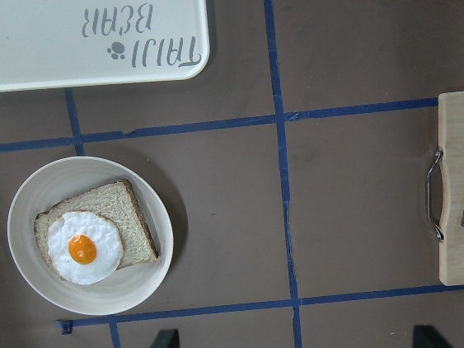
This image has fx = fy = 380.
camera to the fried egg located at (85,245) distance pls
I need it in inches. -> 18.0 inches
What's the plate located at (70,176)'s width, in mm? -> 198 millimeters
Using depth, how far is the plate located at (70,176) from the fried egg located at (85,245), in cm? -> 8.3 centimeters
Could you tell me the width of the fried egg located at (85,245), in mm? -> 91 millimeters
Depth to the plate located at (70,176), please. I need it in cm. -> 45.6 centimeters
